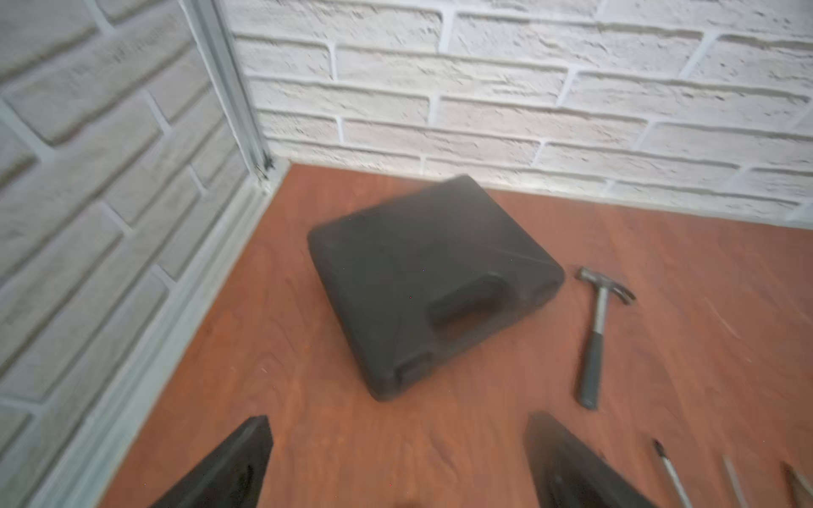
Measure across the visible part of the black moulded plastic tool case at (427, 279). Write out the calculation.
Actual size ~ 22.7 cm
Edges: (338, 319), (529, 235)
Size in the image = sqrt((529 - 338)**2 + (319 - 235)**2) = 209 px
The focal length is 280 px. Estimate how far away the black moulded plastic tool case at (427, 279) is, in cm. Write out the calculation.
Depth = focal length * actual size / size in the image = 280 * 22.7 / 209 = 30.4 cm
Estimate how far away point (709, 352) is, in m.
0.327
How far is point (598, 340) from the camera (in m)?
0.319
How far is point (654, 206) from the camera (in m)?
0.485
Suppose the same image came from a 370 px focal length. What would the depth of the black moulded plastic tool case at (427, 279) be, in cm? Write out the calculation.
Depth = focal length * actual size / size in the image = 370 * 22.7 / 209 = 40.2 cm
